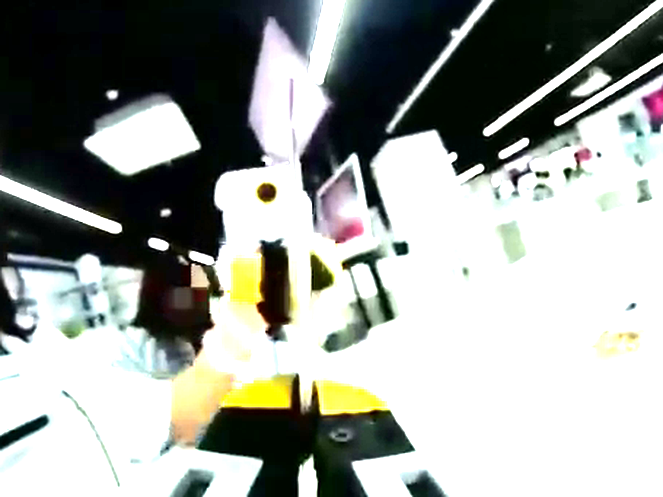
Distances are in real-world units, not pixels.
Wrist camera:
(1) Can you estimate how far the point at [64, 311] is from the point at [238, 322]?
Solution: The distance of the point at [238, 322] from the point at [64, 311] is about 5.22 m.
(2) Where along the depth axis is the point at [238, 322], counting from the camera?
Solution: Looking through the camera, the point at [238, 322] is about 0.32 m away.
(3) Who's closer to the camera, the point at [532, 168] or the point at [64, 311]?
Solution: Looking at the point at [532, 168] and the point at [64, 311], what sits nearer the lens is the point at [64, 311].
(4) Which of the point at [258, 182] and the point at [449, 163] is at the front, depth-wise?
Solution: In this photo, of the point at [258, 182] and the point at [449, 163], the one closer to the camera is the point at [258, 182].
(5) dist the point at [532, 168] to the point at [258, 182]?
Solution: The segment joining the point at [532, 168] and the point at [258, 182] has a length of 5.39 m.
